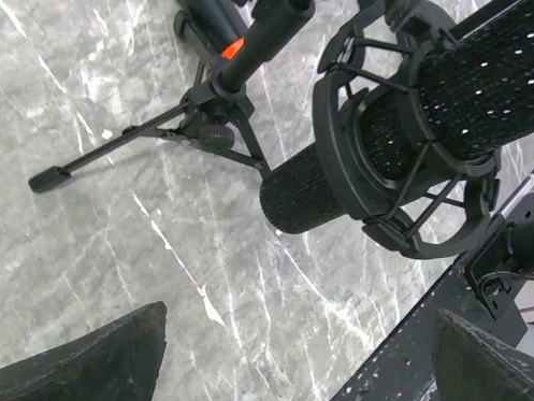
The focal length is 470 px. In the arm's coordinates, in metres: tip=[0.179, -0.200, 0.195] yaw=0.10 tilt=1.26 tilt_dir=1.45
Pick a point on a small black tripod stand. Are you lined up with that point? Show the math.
Small black tripod stand: at (214, 106)
Going straight down, the gripper lands at: (139, 357)
Gap right in the picture ~ 0.005 m
Gap up in the picture ~ 0.144 m
Picture right, in the arm's axes = (cos(yaw), sin(yaw)) = (cos(0.10), sin(0.10)) = (0.995, 0.100)
Picture up, in the arm's axes = (-sin(yaw), cos(yaw)) = (-0.100, 0.995)
Move = gap right * picture right + gap up * picture up = 0.005 * (0.995, 0.100) + 0.144 * (-0.100, 0.995) = (-0.009, 0.144) m
New position = tip + move = (0.179, -0.200) + (-0.009, 0.144) = (0.170, -0.056) m
Length of the move = sqrt((-0.009)**2 + 0.144**2) = 0.144 m
Lined up (within 0.02 m)? 0.144 >= 0.02, so no
